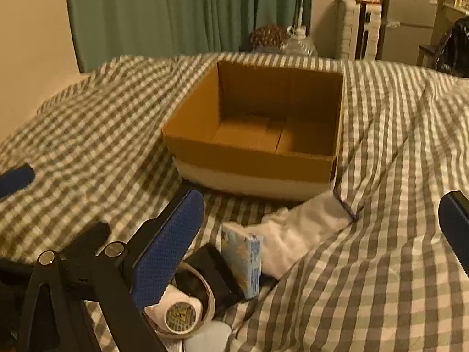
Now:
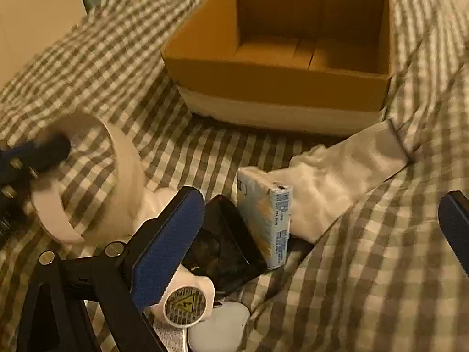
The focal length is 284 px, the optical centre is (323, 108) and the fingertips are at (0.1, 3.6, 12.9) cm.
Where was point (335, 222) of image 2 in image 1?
[295, 263]
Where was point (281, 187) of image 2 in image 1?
[255, 236]
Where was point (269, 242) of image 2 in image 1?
[246, 276]
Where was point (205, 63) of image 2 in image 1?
[197, 143]
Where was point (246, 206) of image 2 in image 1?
[228, 251]
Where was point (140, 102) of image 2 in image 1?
[140, 166]
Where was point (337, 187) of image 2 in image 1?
[296, 238]
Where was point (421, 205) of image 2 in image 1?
[357, 249]
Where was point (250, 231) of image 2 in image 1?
[231, 269]
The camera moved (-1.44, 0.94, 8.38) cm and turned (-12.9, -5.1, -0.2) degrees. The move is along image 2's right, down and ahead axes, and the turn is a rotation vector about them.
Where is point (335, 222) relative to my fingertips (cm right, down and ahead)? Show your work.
In image 1: (295, 263)
Lens distortion: too large to triangulate
Estimated depth ≈ 21.0 cm
Right of the camera ≈ 0.9 cm
Down from the camera ≈ 8.9 cm
From the fingertips = (right, down, depth) - fingertips = (0.9, 8.9, 21.0) - (0.1, 3.6, 12.9) = (0.8, 5.3, 8.1) cm
Between the fingers? no
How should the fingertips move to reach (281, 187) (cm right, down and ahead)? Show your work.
In image 1: (255, 236)
Lens distortion: too large to triangulate
Estimated depth ≈ 19.4 cm
Right of the camera ≈ -3.0 cm
Down from the camera ≈ 5.6 cm
From the fingertips = (right, down, depth) - fingertips = (-3.0, 5.6, 19.4) - (0.1, 3.6, 12.9) = (-3.1, 2.0, 6.5) cm
Between the fingers? no
